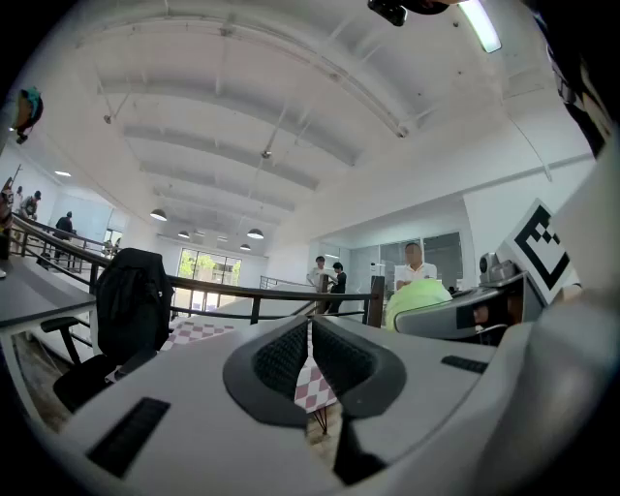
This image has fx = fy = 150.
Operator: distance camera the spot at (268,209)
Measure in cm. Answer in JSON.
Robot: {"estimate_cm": 519.7}
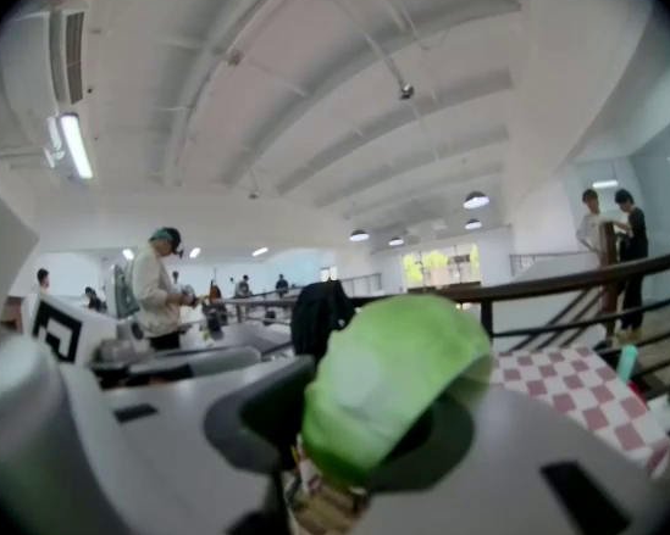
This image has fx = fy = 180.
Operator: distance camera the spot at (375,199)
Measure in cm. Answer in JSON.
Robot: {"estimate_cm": 553.3}
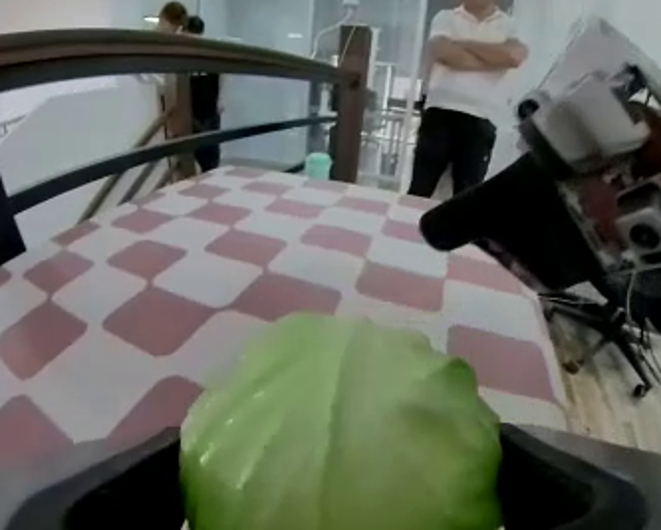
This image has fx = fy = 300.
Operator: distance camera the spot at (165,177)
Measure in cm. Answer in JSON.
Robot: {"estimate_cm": 205.1}
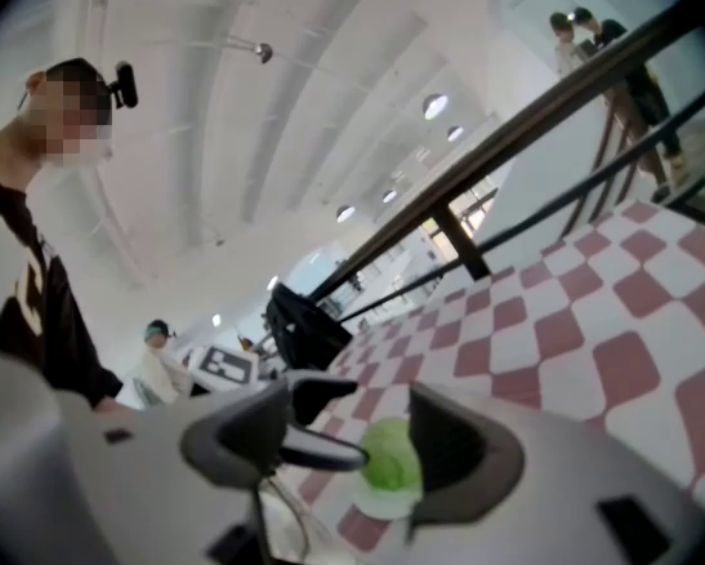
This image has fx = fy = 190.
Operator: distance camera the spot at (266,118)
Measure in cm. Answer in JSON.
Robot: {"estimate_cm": 246.5}
